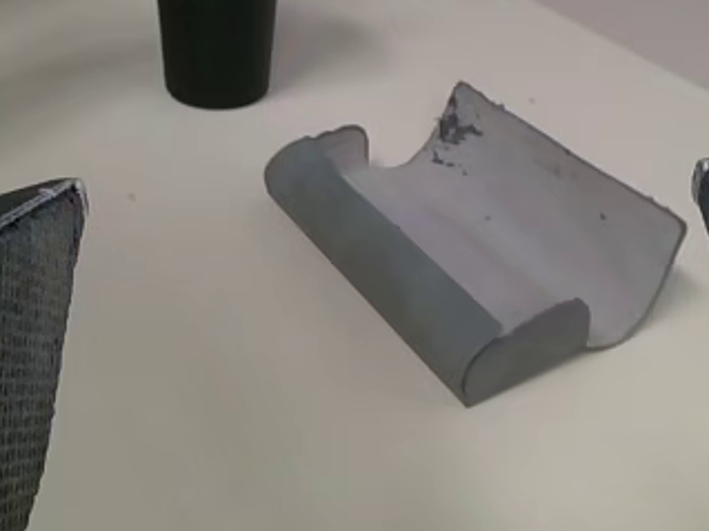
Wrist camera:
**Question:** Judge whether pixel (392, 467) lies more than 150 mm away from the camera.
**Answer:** Yes.

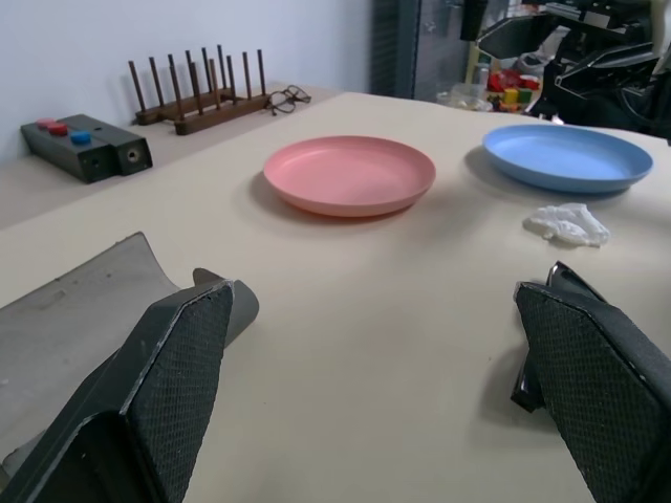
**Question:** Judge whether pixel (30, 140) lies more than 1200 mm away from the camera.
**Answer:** No.

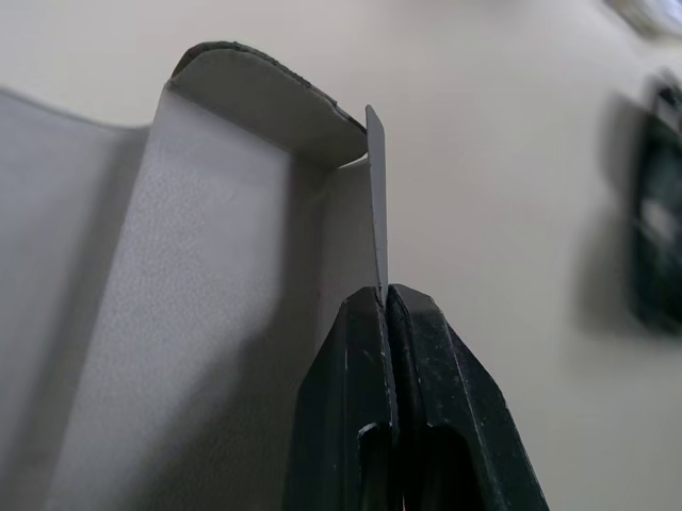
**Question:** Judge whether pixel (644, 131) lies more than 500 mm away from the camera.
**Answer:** No.

